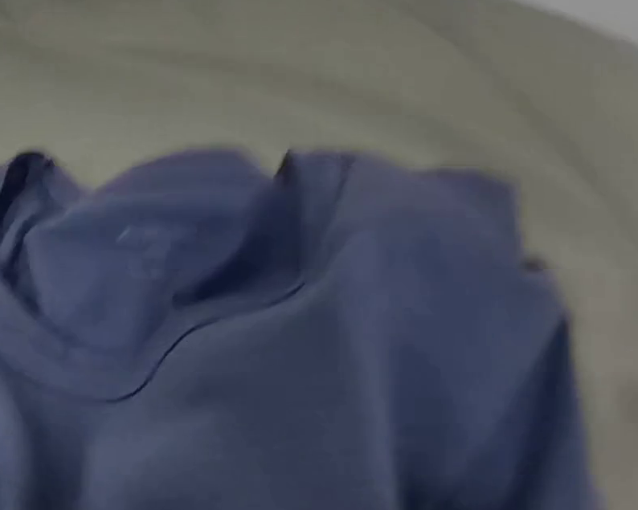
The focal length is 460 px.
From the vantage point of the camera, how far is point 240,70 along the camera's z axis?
0.896ft

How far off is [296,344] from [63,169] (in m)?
0.145

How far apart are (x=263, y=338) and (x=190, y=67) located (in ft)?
0.723

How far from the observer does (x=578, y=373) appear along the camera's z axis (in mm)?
145

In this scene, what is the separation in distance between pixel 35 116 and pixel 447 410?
9.84 inches

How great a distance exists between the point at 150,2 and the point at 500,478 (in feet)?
1.561

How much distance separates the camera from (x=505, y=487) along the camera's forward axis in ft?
0.345

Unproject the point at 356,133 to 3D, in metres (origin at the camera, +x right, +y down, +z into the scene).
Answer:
(0.021, -0.061, 0.229)

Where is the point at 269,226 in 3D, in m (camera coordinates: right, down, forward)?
(-0.014, -0.009, 0.136)

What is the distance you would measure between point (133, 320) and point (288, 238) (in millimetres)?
53

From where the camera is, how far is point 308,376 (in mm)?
110

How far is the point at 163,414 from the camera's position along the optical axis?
10.0 centimetres

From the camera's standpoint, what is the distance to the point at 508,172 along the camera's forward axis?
22.8 centimetres

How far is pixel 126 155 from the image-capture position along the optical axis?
0.643 feet

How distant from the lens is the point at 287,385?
10.8 centimetres

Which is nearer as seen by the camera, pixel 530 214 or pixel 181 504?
pixel 181 504

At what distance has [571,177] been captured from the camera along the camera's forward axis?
0.791 feet

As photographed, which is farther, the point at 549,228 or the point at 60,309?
the point at 549,228

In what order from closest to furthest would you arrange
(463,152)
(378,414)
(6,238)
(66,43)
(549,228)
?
(378,414) < (6,238) < (549,228) < (463,152) < (66,43)

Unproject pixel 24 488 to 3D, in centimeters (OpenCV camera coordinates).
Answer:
(-6.6, 5.5, 8.0)

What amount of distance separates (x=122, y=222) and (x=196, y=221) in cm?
2.2

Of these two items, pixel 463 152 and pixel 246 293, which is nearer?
pixel 246 293

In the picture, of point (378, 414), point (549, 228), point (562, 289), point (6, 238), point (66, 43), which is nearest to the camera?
point (378, 414)
